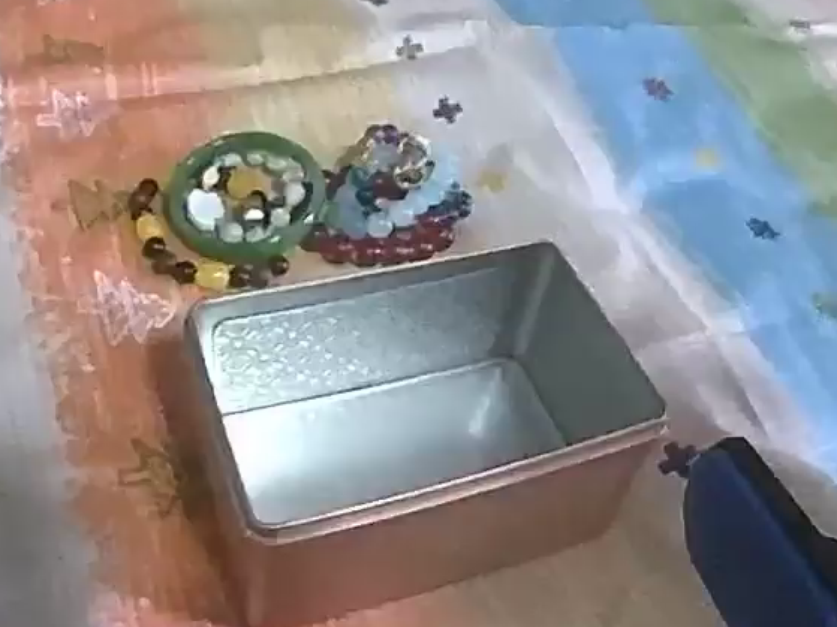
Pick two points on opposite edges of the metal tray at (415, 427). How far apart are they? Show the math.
Actual size ≈ 11.1 cm
Edge pixels: (382, 271), (468, 576)
Size in pixels = √((468 − 382)² + (576 − 271)²) = 317 px
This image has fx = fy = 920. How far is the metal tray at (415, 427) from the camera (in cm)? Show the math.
Depth = focal length × actual size / size in pixels = 920 × 11.1 / 317 = 32.2 cm
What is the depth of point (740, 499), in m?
0.095
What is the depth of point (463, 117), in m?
0.490
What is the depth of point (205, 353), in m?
0.293
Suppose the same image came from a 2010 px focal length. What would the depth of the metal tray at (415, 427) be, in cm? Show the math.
Depth = focal length × actual size / size in pixels = 2010 × 11.1 / 317 = 70.4 cm
